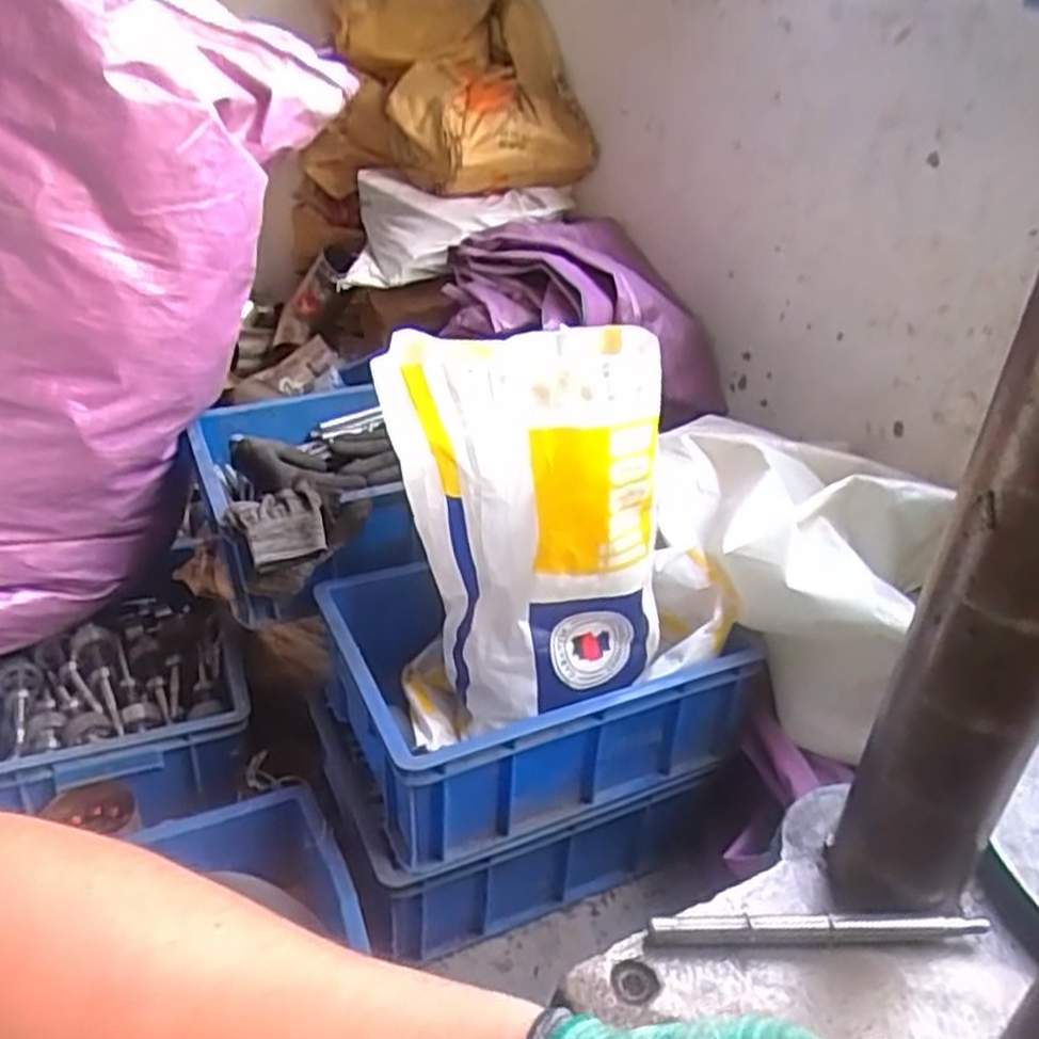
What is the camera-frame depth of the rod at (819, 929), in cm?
41.0
